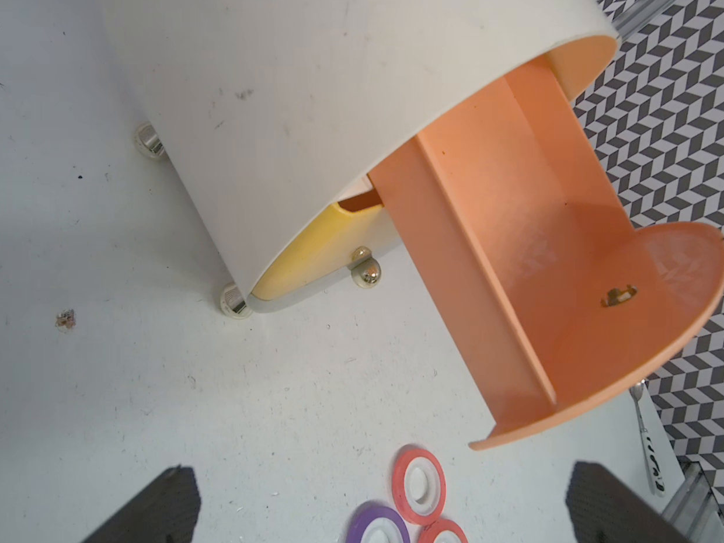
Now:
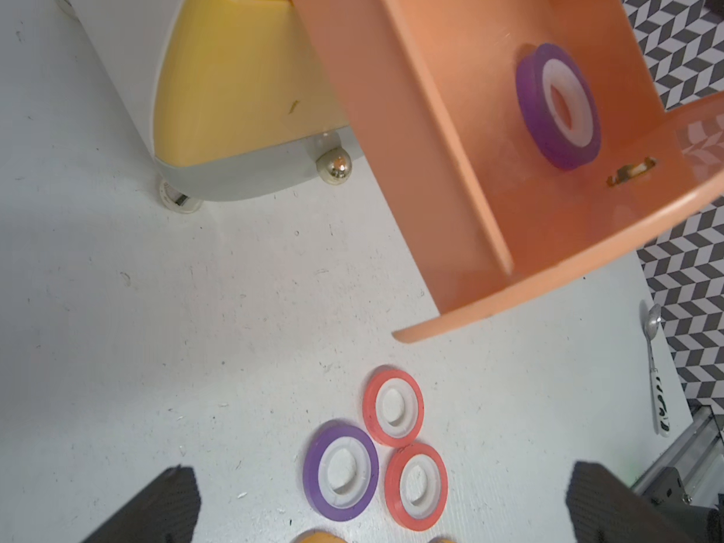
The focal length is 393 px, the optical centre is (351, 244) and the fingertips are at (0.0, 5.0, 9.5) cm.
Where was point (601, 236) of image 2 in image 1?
[617, 372]
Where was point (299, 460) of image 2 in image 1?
out of view
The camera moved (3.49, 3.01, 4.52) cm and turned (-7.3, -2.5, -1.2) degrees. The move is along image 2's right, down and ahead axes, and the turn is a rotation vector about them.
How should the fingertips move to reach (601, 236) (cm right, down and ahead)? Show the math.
In image 1: (617, 372)
Lens distortion: small, but non-square pixels can throw off triangulation
Depth ≈ 8.8 cm
Right of the camera = (x - centre x) · depth / focal length = (601 - 351) · 8.8 / 393 = 5.6 cm
Down from the camera = (y - centre y) · depth / focal length = (236 - 244) · 8.8 / 393 = -0.2 cm
From the fingertips = (right, down, depth) - fingertips = (5.6, -0.2, 8.8) - (0.0, 5.0, 9.5) = (5.6, -5.2, -0.7) cm
Between the fingers? no
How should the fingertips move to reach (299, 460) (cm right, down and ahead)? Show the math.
In image 1: out of view, so can't triangulate
Depth ≈ 25.5 cm
Right of the camera ≈ -3.4 cm
Down from the camera ≈ 13.2 cm
From the fingertips = (right, down, depth) - fingertips = (-3.4, 13.2, 25.5) - (0.0, 5.0, 9.5) = (-3.4, 8.2, 16.0) cm
Between the fingers? no
